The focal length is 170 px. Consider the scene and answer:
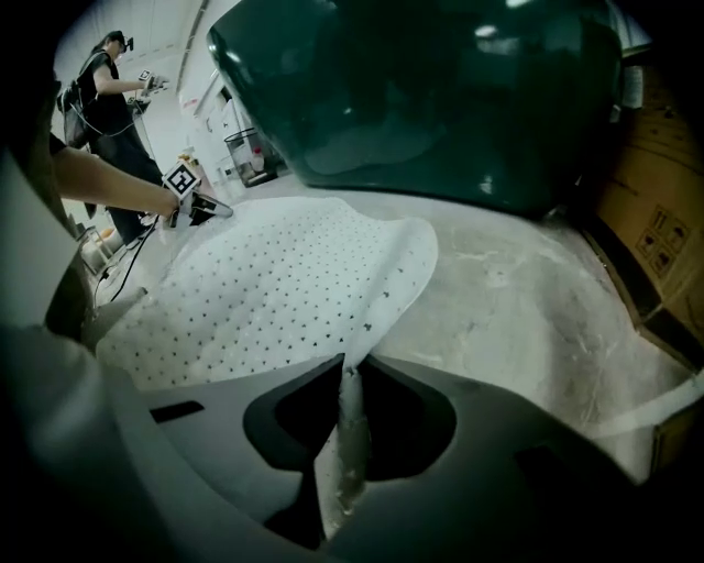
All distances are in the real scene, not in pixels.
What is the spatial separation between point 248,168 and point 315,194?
0.61 m

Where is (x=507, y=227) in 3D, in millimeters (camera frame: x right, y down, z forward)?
(301, -97, 253)

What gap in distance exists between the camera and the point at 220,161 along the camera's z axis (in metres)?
1.02

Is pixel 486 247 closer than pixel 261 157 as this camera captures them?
Yes

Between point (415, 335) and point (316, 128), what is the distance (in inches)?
18.57

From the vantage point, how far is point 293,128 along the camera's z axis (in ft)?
1.11

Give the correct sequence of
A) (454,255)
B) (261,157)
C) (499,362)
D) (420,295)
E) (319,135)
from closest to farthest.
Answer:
(499,362) < (420,295) < (454,255) < (319,135) < (261,157)

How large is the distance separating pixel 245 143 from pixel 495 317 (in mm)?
1116

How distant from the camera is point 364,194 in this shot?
1.310 ft

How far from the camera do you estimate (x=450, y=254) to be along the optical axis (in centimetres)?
21.0

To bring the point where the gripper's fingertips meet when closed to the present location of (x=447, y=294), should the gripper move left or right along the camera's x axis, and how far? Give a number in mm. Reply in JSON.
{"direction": "right", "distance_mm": 107}

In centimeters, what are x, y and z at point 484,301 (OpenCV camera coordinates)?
(14.0, 2.8, 15.3)

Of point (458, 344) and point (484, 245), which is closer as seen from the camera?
point (458, 344)

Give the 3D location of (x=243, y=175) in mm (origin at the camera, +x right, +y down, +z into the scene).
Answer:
(-583, -529, 698)

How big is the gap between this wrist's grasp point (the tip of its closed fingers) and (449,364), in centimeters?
8.8

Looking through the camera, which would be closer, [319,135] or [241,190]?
[319,135]

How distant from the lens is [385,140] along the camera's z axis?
0.29m

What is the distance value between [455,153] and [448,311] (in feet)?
1.00

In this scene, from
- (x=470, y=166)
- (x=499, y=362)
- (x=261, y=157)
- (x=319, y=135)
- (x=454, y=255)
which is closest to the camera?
(x=499, y=362)

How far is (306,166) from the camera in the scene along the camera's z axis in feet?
1.40

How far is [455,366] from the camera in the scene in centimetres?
11.5

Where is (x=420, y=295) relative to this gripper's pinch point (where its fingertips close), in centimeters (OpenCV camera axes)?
(7.7, -3.3, 6.2)

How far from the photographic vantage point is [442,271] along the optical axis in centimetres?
19.0

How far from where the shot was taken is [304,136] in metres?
0.35

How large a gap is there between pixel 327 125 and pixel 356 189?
0.18 m

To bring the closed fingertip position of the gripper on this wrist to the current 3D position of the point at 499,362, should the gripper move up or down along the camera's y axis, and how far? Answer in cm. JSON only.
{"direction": "down", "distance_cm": 2.2}

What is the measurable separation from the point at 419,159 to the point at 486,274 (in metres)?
0.27
